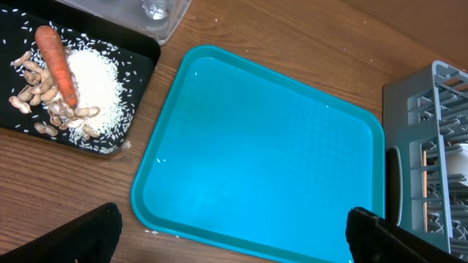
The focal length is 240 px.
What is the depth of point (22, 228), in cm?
27.2
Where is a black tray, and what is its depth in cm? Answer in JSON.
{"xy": [139, 51], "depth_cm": 37.3}
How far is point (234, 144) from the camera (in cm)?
38.1
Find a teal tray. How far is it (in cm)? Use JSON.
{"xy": [262, 165], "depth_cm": 38.5}
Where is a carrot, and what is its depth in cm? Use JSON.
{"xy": [47, 39], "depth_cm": 31.5}
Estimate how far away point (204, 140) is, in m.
0.368
